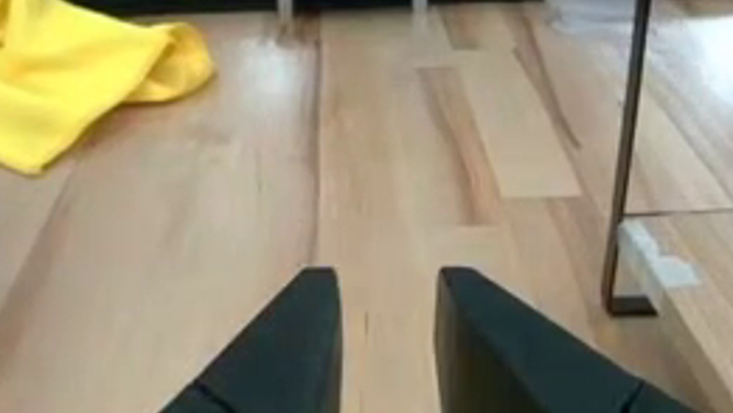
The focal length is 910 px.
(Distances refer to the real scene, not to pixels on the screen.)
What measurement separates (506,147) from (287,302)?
454 mm

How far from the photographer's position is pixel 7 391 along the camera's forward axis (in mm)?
360

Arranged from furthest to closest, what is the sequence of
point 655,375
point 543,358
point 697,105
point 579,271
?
1. point 697,105
2. point 579,271
3. point 655,375
4. point 543,358

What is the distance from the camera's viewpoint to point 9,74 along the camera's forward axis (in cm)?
58.6

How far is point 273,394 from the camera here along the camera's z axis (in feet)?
0.239

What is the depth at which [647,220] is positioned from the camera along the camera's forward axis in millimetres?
369

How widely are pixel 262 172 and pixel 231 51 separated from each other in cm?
19.2

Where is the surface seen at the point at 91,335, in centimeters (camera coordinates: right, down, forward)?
(-11.8, 5.5, 38.9)

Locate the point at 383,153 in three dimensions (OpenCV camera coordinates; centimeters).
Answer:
(0.9, -3.2, 53.3)

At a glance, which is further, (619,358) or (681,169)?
(681,169)

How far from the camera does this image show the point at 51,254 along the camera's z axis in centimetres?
44.3

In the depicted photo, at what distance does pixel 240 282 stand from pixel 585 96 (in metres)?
0.289

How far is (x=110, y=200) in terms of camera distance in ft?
1.592

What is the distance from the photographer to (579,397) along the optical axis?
0.075 m

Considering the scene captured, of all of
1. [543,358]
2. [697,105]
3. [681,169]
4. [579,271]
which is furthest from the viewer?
[697,105]

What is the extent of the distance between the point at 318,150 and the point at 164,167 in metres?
0.090

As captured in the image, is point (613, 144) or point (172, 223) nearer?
point (172, 223)

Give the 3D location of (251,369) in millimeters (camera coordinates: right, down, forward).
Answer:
(-10, 14, 78)

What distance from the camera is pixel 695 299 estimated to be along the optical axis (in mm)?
327

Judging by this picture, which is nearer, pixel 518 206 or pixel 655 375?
pixel 655 375

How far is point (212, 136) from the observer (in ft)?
1.810

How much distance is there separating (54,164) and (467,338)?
18.55 inches

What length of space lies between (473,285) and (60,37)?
22.83 inches
